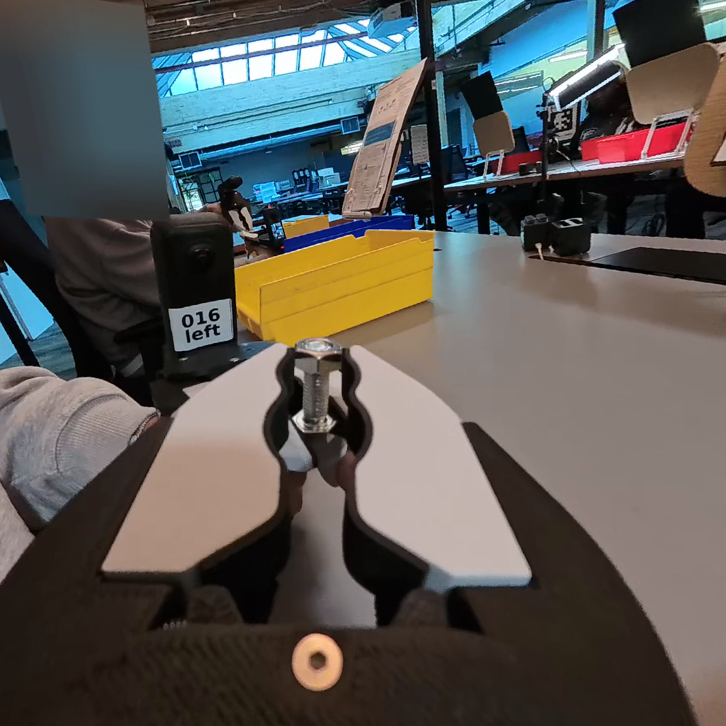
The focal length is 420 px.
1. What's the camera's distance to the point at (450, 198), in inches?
132.3 inches.
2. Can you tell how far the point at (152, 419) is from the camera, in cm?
28.9 centimetres.
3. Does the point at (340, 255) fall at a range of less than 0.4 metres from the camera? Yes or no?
No.
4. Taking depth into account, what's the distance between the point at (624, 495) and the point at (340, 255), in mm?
629 millimetres.
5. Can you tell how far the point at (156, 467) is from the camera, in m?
0.078 metres.
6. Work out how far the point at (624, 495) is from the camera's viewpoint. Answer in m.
0.267 metres.
